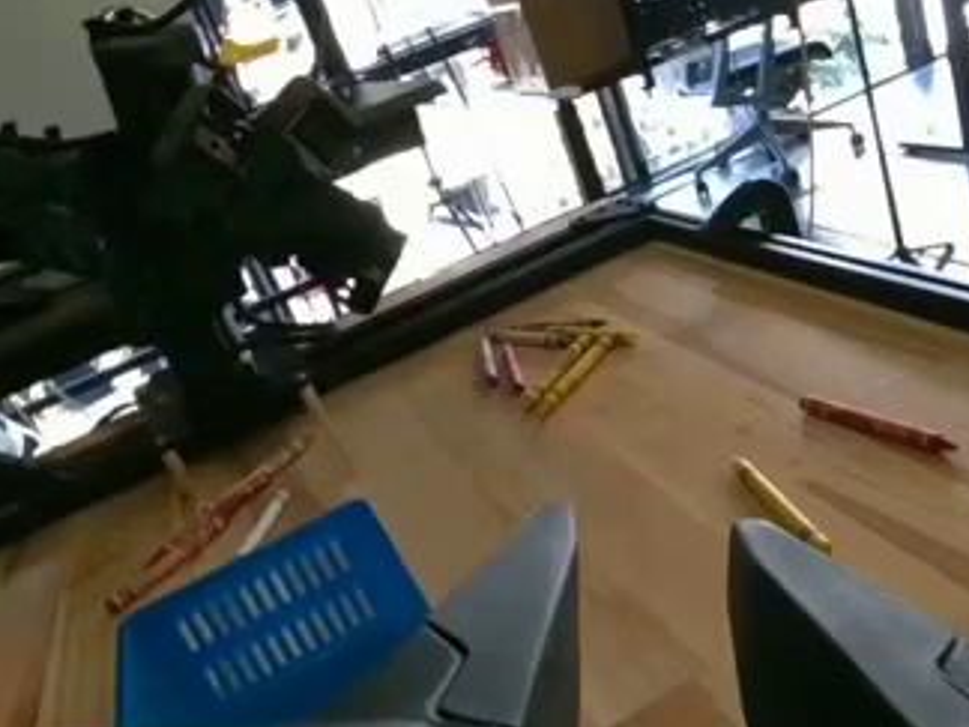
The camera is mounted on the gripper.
### Is the blue basket near (x=246, y=650) most distant from the left or right edge of the photo?
right

### If this photo were cut into a left photo and a right photo, which one, left or right, would the blue basket near (x=246, y=650) mostly be missing from?
right

